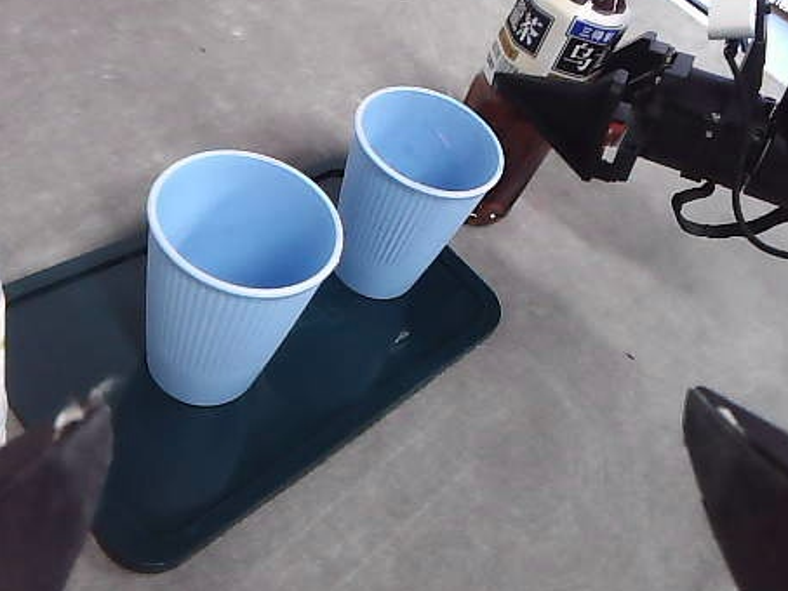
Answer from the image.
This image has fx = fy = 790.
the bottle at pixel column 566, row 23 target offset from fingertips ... Right by 9 cm, up by 2 cm and forward by 34 cm.
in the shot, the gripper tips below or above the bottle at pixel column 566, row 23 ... Below.
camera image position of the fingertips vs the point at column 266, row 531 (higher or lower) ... Higher.
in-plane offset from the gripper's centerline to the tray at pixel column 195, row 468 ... Left by 10 cm and down by 16 cm.
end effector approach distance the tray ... 20 cm.
